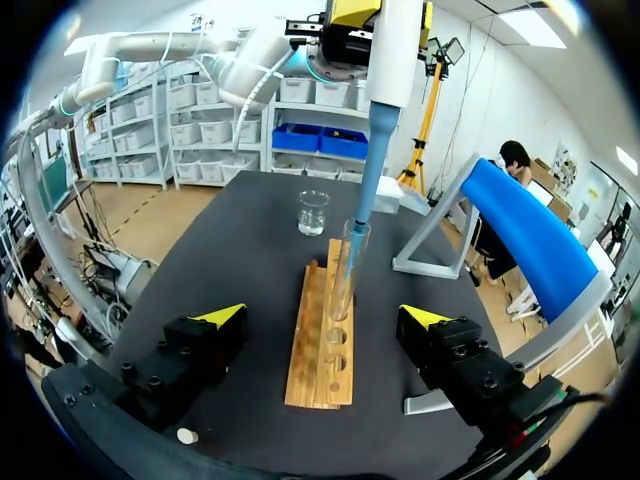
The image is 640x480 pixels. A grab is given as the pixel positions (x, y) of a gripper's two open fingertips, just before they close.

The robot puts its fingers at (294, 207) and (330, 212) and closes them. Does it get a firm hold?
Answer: Yes

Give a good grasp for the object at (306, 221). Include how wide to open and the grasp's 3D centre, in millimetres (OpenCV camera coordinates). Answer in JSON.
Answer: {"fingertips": [[293, 207], [331, 211]], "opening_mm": 83, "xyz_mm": [-26, -53, 461]}

